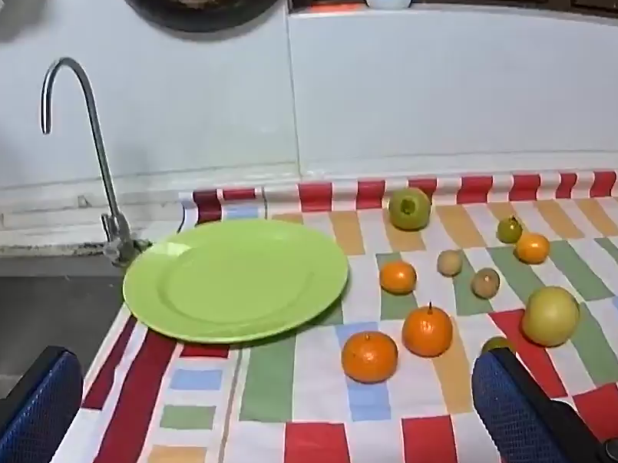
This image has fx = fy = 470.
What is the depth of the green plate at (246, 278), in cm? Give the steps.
Actual size ≈ 21.6 cm
Opposite edges: (124, 299), (347, 262)
Size in the image = sqrt((347 - 124)^2 + (299 - 262)^2) = 226 px
Distance = focal length * actual size / size in the image = 470 * 21.6 / 226 = 44.9 cm
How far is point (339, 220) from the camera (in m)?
0.571
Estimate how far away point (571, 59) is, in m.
0.507
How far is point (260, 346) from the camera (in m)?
0.379
